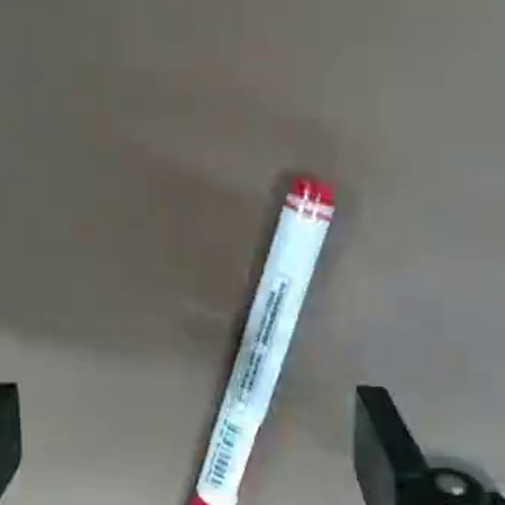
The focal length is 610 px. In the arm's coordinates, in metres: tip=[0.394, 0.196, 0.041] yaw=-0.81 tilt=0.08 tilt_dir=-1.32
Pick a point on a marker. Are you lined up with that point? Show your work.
Marker: at (307, 209)
Where the gripper would land: (190, 343)
Gap right in the picture: about 0.034 m
Gap up in the picture: about 0.044 m
Picture right, in the arm's axes = (cos(yaw), sin(yaw)) = (cos(-0.81), sin(-0.81)) = (0.689, -0.724)
Picture up, in the arm's axes = (-sin(yaw), cos(yaw)) = (0.724, 0.689)
Move = gap right * picture right + gap up * picture up = 0.034 * (0.689, -0.724) + 0.044 * (0.724, 0.689) = (0.055, 0.006) m
Goal = tip + move = (0.394, 0.196) + (0.055, 0.006) = (0.449, 0.202) m
Length of the move = sqrt(0.055^2 + 0.006^2) = 0.055 m
Lined up (within 0.02 m)? 0.055 >= 0.02, so no
